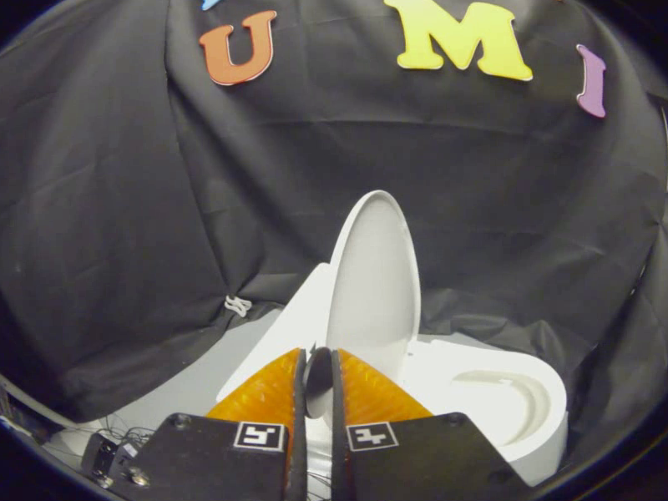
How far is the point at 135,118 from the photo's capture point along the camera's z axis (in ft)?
2.301

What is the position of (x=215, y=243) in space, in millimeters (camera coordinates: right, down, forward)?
(-542, -35, 1147)

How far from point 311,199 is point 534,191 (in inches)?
33.02

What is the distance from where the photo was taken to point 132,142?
0.735m

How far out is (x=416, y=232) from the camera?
966 millimetres

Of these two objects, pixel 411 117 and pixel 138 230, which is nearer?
pixel 411 117

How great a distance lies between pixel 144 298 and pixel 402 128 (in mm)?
1263

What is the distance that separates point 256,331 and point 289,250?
0.443 metres

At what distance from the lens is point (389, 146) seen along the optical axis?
2.610 feet

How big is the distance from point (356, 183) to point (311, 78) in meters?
0.463

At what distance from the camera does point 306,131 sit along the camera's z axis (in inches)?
33.60

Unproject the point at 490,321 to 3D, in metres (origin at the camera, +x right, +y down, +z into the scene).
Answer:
(0.737, 0.387, 1.066)

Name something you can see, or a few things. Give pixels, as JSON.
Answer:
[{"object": "toilet lid", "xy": [373, 272]}, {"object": "bowl", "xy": [509, 399]}]

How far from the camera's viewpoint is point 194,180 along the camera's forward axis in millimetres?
993

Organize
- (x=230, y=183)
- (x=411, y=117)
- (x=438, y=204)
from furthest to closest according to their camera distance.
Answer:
(x=230, y=183) → (x=438, y=204) → (x=411, y=117)

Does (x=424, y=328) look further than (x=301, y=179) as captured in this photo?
Yes

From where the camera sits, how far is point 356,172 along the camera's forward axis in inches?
35.17

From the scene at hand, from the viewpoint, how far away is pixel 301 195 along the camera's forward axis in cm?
103.1
